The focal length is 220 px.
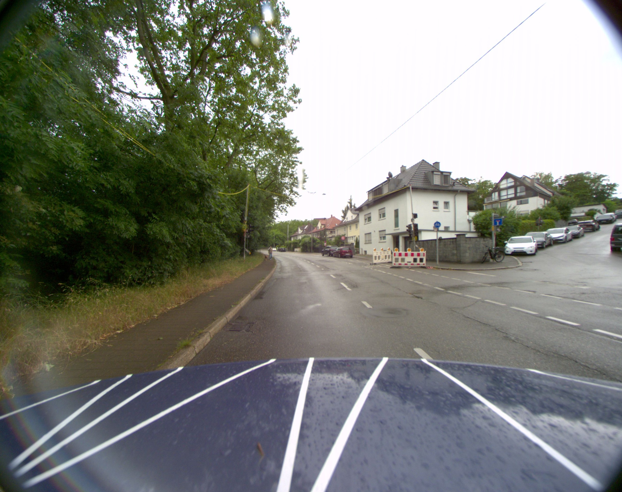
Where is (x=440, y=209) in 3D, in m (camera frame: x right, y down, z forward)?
(14.52, -4.40, 24.65)

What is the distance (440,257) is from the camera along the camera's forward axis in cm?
1620

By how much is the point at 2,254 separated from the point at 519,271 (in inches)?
689

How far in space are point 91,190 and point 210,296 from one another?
13.5ft

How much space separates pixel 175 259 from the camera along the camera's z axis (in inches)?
332

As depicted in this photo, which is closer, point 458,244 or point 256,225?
point 458,244

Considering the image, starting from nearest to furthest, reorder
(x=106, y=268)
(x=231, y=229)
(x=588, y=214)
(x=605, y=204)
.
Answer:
1. (x=106, y=268)
2. (x=231, y=229)
3. (x=588, y=214)
4. (x=605, y=204)

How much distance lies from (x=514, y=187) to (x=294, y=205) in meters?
54.8

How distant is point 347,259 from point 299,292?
727 inches

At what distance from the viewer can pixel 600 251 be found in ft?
54.6

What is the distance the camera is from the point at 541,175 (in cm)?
7820

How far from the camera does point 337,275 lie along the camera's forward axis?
1234 centimetres

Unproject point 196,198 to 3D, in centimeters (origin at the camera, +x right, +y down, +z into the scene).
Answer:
(-331, -144, 627)

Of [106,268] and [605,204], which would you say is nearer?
[106,268]

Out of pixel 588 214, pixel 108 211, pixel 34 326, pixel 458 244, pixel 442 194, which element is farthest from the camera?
pixel 588 214

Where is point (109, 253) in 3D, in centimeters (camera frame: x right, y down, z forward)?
(-525, 12, 566)

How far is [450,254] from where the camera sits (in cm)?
1519

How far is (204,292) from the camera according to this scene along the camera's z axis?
23.6 ft

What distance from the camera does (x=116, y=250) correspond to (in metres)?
6.34

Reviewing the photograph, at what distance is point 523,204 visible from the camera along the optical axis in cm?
4890

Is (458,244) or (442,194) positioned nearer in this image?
(458,244)

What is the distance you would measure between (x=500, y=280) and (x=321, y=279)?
7.80 meters

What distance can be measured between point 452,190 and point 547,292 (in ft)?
68.5
